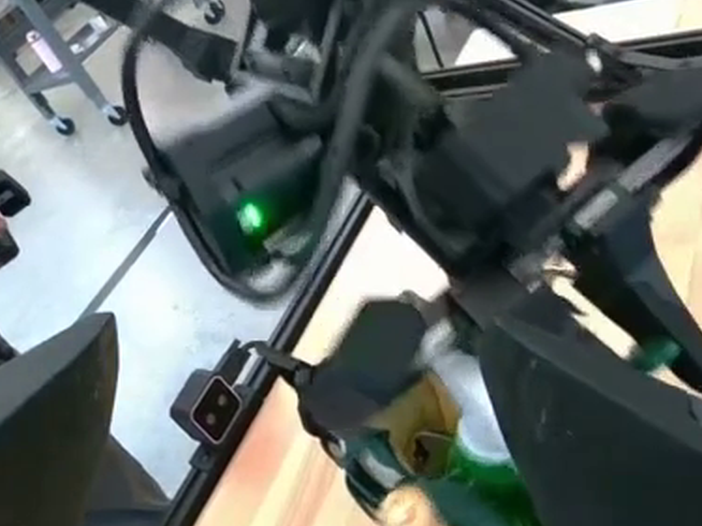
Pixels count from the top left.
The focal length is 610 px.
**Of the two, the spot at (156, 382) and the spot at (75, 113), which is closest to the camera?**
The spot at (156, 382)

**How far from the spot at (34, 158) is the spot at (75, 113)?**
0.44 meters

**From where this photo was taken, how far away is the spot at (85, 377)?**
0.08 meters

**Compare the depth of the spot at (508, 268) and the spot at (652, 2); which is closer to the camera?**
The spot at (508, 268)

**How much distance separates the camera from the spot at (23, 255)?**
2.81 meters

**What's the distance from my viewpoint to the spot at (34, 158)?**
3.63 meters

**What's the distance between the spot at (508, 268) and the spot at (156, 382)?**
1.77 meters

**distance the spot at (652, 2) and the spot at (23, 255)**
2.88 meters

